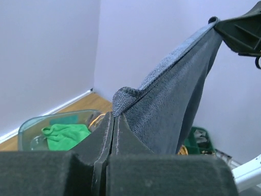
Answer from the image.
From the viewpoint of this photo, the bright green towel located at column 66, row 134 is 85.0cm away.
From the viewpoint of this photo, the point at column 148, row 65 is 98.0cm away.
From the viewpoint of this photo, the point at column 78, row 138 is 83.0cm away.
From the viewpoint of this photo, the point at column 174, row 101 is 21.0cm away.
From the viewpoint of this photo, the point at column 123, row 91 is 14.2cm away.
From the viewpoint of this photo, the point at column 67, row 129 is 87.1cm away.
